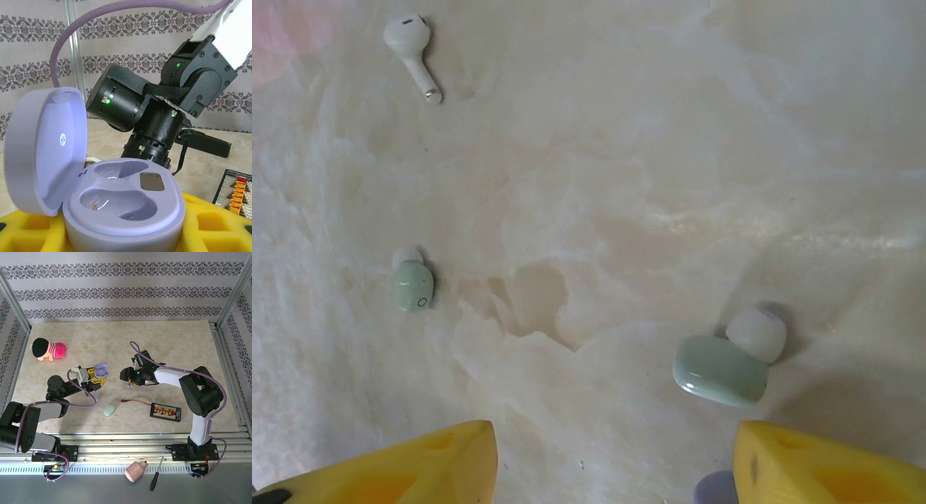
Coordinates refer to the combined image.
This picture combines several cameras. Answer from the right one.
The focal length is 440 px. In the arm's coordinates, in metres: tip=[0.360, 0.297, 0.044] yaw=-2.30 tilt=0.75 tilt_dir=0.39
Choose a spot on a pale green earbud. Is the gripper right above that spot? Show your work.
Pale green earbud: pixel (720, 370)
Going straight down, the gripper lands at: (689, 393)
Gap right in the picture ≈ 0.015 m
Gap up in the picture ≈ 0.013 m
Picture right, in the arm's axes = (cos(yaw), sin(yaw)) = (cos(-2.30), sin(-2.30)) = (-0.666, -0.746)
Picture up, in the arm's axes = (-sin(yaw), cos(yaw)) = (0.746, -0.666)
Move = gap right × picture right + gap up × picture up = 0.015 × (-0.666, -0.746) + 0.013 × (0.746, -0.666) = (0.000, -0.020) m
Target = tip + move = (0.360, 0.297) + (0.000, -0.020) = (0.360, 0.277) m
Length of the move = √(0.000² + (-0.020)²) = 0.02000 m
Lined up (within 0.02 m)? 0.02000 ≥ 0.02, so no
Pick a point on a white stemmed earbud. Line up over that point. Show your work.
White stemmed earbud: pixel (412, 48)
Going straight down, the gripper lands at: (689, 393)
Gap right in the picture ≈ -0.112 m
Gap up in the picture ≈ 0.106 m
Picture right, in the arm's axes = (cos(yaw), sin(yaw)) = (cos(-2.30), sin(-2.30)) = (-0.666, -0.746)
Picture up, in the arm's axes = (-sin(yaw), cos(yaw)) = (0.746, -0.666)
Move = gap right × picture right + gap up × picture up = -0.112 × (-0.666, -0.746) + 0.106 × (0.746, -0.666) = (0.154, 0.013) m
Target = tip + move = (0.360, 0.297) + (0.154, 0.013) = (0.514, 0.310) m
Length of the move = √(0.154² + 0.013²) = 0.155 m
Lined up before moving (within 0.02 m)? 0.155 ≥ 0.02, so no
